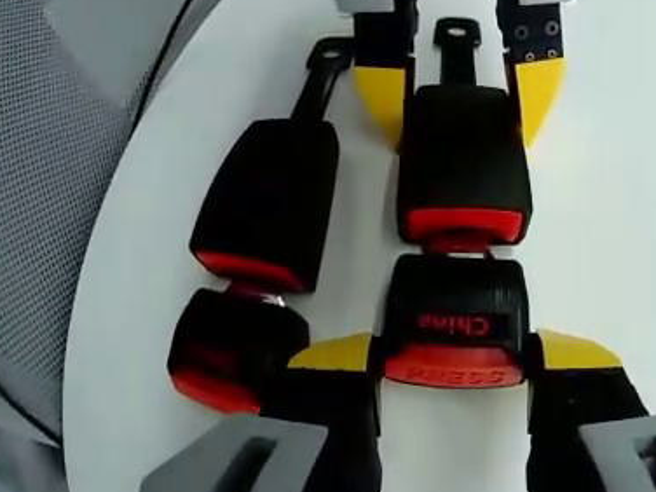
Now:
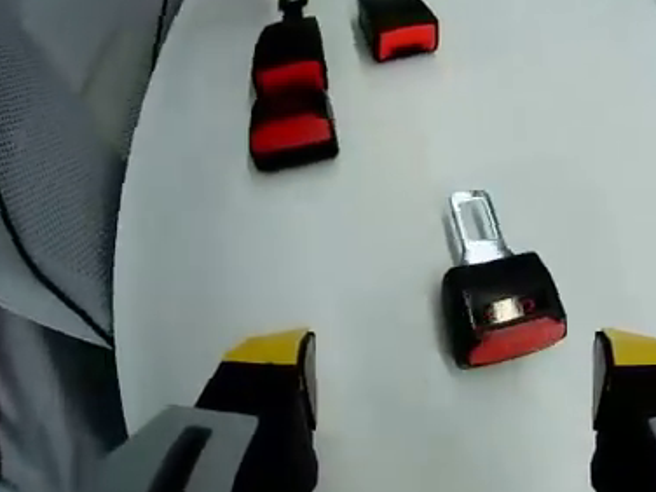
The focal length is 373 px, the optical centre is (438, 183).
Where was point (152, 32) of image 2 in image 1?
[168, 50]
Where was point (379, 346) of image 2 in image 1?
out of view
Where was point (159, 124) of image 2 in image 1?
[121, 228]
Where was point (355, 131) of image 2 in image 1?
hidden
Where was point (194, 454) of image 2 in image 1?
on the gripper
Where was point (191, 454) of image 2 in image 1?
on the gripper
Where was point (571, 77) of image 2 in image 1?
out of view
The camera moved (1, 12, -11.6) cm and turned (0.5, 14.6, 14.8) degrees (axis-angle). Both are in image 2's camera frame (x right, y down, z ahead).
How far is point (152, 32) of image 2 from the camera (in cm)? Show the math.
Match in image 1: (168, 50)
Lens distortion: too large to triangulate
Depth ≈ 28.4 cm
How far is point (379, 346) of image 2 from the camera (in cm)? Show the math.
Match in image 1: out of view, so can't triangulate
Depth ≈ 16.3 cm
